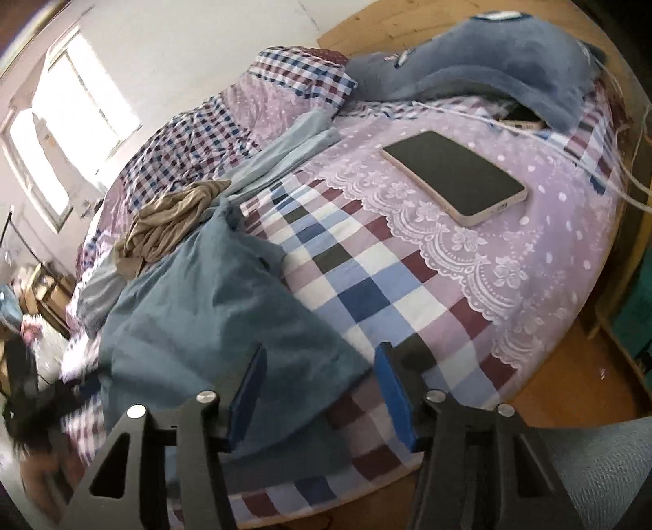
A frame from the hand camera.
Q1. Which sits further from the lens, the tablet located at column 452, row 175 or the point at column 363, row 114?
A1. the point at column 363, row 114

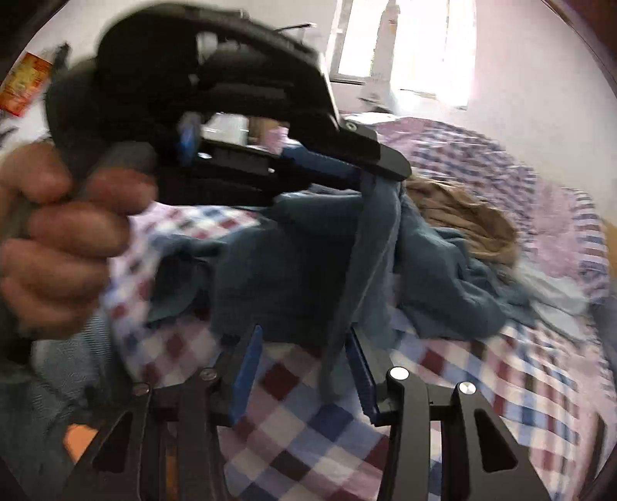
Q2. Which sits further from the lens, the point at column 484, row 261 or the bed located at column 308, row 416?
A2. the point at column 484, row 261

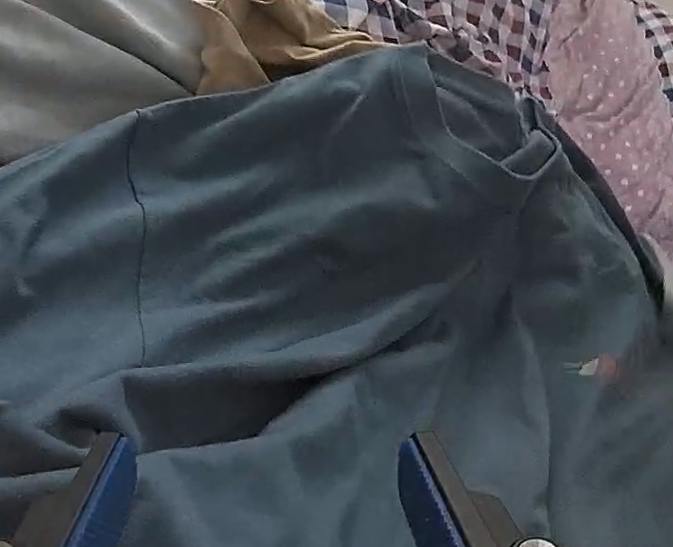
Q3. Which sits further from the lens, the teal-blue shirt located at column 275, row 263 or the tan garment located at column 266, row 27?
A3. the tan garment

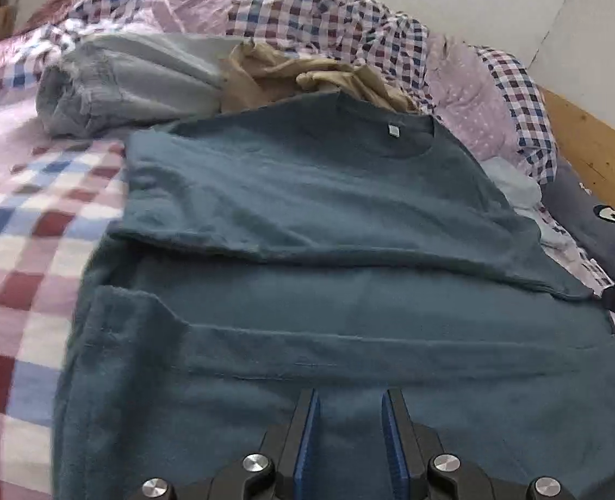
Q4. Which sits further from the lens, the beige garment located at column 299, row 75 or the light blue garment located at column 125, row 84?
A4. the beige garment

